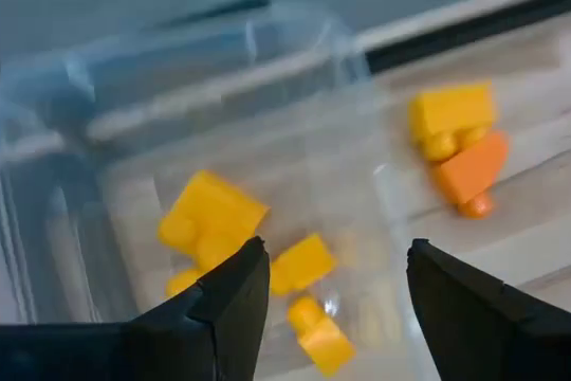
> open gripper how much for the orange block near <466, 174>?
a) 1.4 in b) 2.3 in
a
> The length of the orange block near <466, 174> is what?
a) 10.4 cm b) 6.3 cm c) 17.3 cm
b
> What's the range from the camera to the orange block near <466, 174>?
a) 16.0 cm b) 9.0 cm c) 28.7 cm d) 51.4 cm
c
